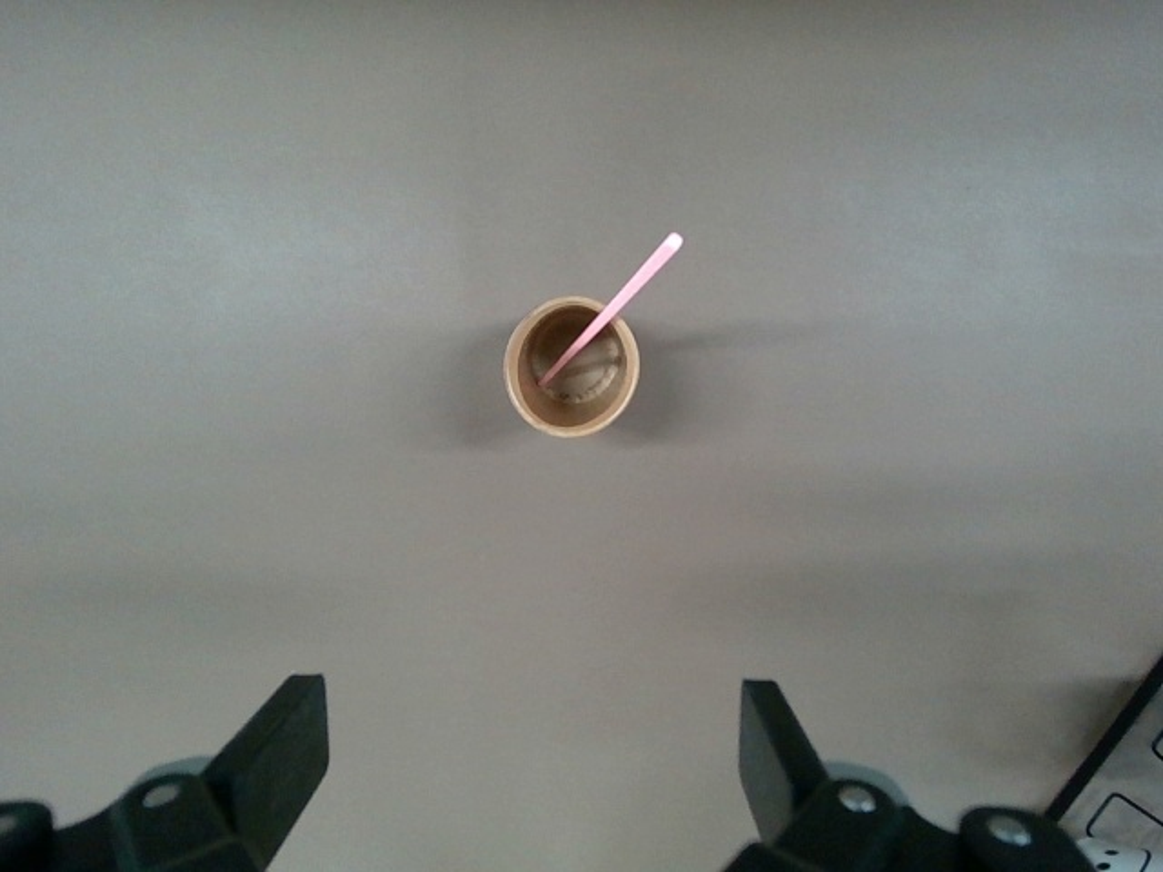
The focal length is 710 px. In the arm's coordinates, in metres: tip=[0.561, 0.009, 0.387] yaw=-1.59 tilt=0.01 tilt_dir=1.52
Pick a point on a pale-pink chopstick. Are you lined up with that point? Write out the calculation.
Pale-pink chopstick: at (673, 244)
Going straight down, the gripper lands at: (572, 458)
Offset right in the image: about 0.055 m
Offset up in the image: about 0.132 m
Image right, in the arm's axes = (cos(yaw), sin(yaw)) = (cos(-1.59), sin(-1.59)) = (-0.019, -1.000)
Image up, in the arm's axes = (-sin(yaw), cos(yaw)) = (1.000, -0.019)
Move = offset right * image right + offset up * image up = 0.055 * (-0.019, -1.000) + 0.132 * (1.000, -0.019) = (0.131, -0.058) m
Target = tip + move = (0.561, 0.009) + (0.131, -0.058) = (0.692, -0.049) m
Length of the move = sqrt(0.131^2 + (-0.058)^2) = 0.143 m
Lined up (within 0.02 m)? 0.143 >= 0.02, so no
